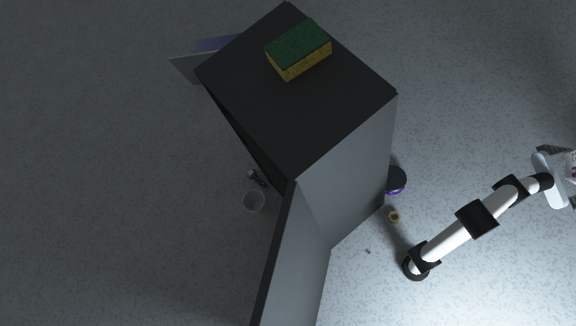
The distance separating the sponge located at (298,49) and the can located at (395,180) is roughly 627 mm.
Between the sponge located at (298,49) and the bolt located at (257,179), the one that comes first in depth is the sponge.
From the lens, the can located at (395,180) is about 1113 mm away.
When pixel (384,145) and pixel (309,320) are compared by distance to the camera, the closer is pixel (384,145).
